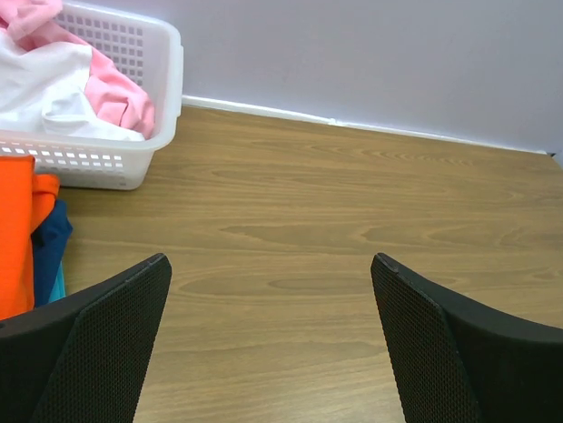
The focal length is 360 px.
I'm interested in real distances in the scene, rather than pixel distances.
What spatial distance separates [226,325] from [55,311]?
0.281m

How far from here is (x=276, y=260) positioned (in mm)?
418

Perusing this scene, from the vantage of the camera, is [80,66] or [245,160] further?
[245,160]

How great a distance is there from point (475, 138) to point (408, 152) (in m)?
0.206

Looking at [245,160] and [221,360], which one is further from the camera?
[245,160]

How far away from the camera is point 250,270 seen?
401mm

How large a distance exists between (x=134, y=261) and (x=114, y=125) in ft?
0.502

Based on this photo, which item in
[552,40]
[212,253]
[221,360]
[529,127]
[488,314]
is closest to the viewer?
[488,314]

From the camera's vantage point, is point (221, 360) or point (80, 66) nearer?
point (221, 360)

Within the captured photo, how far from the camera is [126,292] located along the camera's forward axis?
10.9 cm

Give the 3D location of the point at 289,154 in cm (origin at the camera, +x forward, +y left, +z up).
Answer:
(54.7, -1.2, 8.7)

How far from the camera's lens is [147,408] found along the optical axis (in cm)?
29.2

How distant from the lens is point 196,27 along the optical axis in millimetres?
499

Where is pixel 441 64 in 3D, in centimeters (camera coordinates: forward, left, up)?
(58.9, -26.7, 24.5)

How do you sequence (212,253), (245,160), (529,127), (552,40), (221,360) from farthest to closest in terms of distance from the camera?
(529,127), (552,40), (245,160), (212,253), (221,360)

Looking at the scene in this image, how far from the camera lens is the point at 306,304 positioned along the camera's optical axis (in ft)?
1.286

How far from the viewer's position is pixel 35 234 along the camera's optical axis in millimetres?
311

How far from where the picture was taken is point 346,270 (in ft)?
1.429

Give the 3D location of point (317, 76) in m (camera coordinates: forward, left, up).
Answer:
(0.581, -0.059, 0.219)

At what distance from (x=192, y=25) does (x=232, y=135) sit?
0.517ft

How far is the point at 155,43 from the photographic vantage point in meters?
0.488

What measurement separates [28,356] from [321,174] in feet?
1.603

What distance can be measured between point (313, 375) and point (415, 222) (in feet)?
0.932
